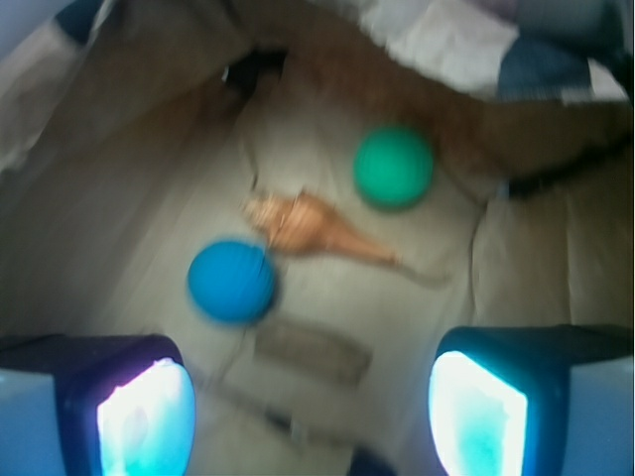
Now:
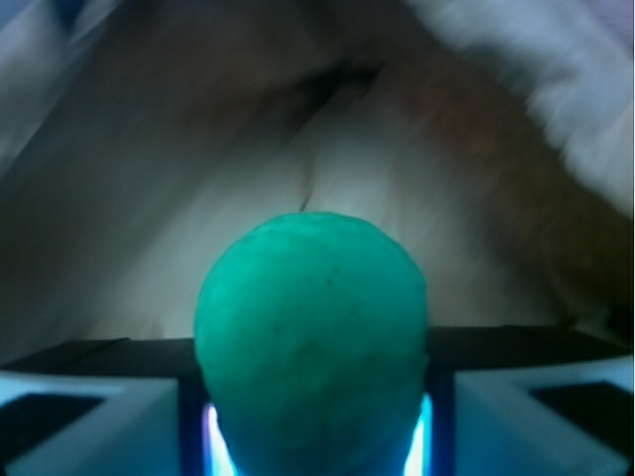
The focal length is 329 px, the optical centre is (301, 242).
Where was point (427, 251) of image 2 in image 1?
[361, 192]
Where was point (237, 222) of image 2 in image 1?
[202, 213]
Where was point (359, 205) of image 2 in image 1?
[298, 172]
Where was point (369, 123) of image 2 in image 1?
[287, 106]
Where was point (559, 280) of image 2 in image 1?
[464, 180]
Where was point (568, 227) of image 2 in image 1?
[455, 138]
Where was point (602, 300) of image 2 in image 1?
[499, 181]
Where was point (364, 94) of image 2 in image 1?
[276, 84]
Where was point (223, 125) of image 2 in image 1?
[170, 135]
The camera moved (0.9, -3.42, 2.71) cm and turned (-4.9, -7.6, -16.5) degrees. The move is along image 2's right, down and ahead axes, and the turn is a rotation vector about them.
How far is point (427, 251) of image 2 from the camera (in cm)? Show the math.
In image 1: (361, 192)
Lens distortion: small
Corrected for the turn = (361, 192) rotated by (4.9, 7.6, 16.5) degrees = (425, 187)
Disparity in y = 187 - 251 = -64 px
Pixels from centre = 187 - 242 = -55 px
Depth = (focal length × move down - pixels from centre × move ahead) / disparity = (329 × (-3.42) - (-55) × 2.71) / (-64) = (-1125.18 - (-149.05)) / (-64) = -976.13 / (-64) = 15.3 cm
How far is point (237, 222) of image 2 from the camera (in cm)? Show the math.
In image 1: (202, 213)
Lens distortion: small
Corrected for the turn = (202, 213) rotated by (4.9, 7.6, 16.5) degrees = (262, 165)
Disparity in y = 165 - 222 = -57 px
Pixels from centre = 165 - 242 = -77 px
Depth = (focal length × move down - pixels from centre × move ahead) / disparity = (329 × (-3.42) - (-77) × 2.71) / (-57) = (-1125.18 - (-208.67)) / (-57) = -916.51 / (-57) = 16.1 cm
